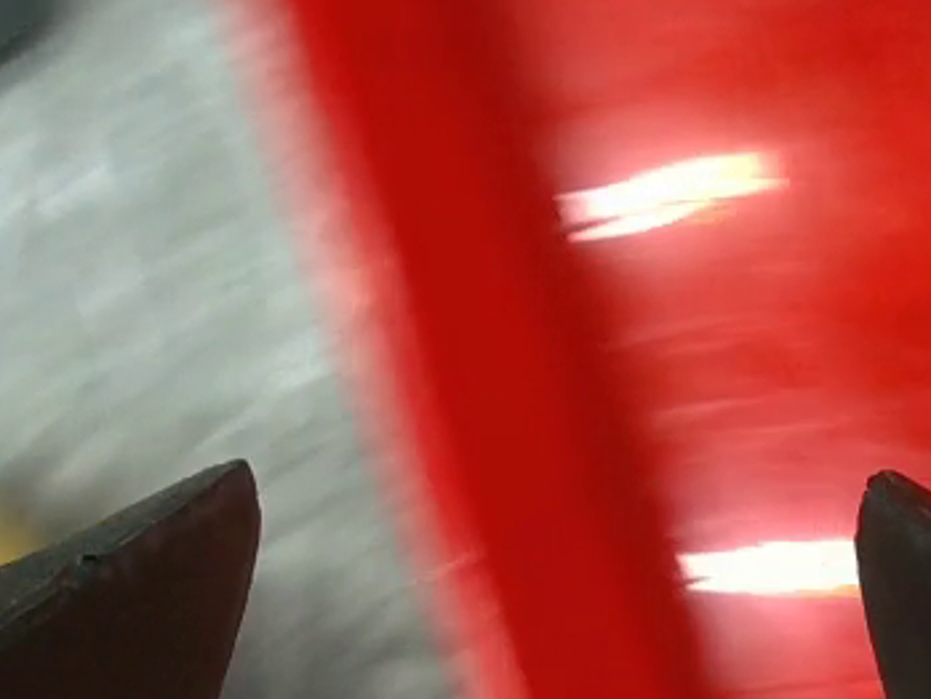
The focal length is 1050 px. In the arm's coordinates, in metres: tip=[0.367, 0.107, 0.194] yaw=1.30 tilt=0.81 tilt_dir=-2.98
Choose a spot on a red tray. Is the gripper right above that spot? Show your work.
Red tray: at (812, 129)
Where the gripper would land: (816, 343)
Error right in the image ≈ -0.002 m
Error up in the image ≈ 0.061 m
Image right, in the arm's axes = (cos(yaw), sin(yaw)) = (cos(1.30), sin(1.30)) = (0.267, 0.964)
Image up, in the arm's axes = (-sin(yaw), cos(yaw)) = (-0.964, 0.267)
Move = error right × image right + error up × image up = -0.002 × (0.267, 0.964) + 0.061 × (-0.964, 0.267) = (-0.059, 0.014) m
Target = tip + move = (0.367, 0.107) + (-0.059, 0.014) = (0.308, 0.121) m
Length of the move = √((-0.059)² + 0.014²) = 0.061 m
Lined up (within 0.02 m)? 0.061 ≥ 0.02, so no
